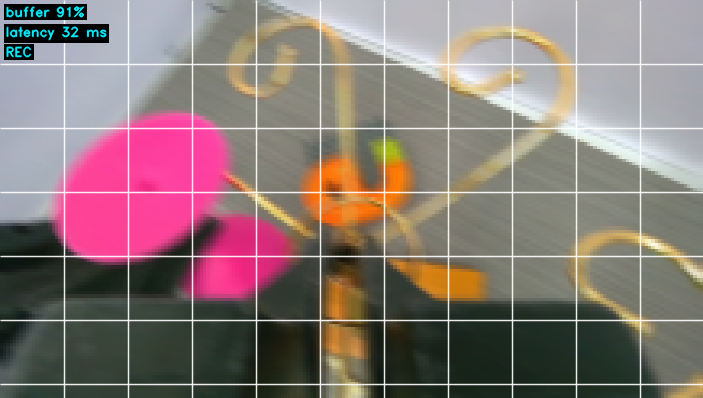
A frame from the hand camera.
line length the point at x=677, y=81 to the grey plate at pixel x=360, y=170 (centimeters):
36.3
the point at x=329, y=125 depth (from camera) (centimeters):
54.8
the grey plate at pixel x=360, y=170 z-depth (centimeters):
50.1
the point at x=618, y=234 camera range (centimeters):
43.5
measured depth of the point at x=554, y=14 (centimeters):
38.5
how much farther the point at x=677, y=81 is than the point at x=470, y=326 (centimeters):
33.9
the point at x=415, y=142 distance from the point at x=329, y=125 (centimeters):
13.4
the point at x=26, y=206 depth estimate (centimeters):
61.2
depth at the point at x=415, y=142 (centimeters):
51.8
